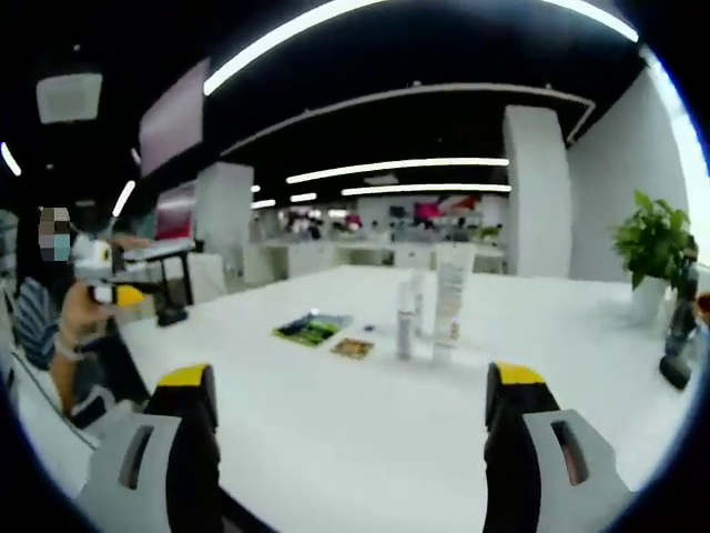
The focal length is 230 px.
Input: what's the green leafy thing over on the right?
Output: a potted plant
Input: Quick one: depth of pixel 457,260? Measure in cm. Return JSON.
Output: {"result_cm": 30.5}
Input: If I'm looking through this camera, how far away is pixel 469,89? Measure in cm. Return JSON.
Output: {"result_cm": 179.8}
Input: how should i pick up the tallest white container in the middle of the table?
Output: grip it gently around the sides, keep it upright and avoid knocking its neighbours
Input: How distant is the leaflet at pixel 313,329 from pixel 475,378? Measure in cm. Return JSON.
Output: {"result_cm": 33.0}
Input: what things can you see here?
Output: white tube and bottles, flat printed items, potted plant, tables, a person, ceiling lights, gripper fingers
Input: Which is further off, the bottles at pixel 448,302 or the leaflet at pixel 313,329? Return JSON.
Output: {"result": "leaflet"}
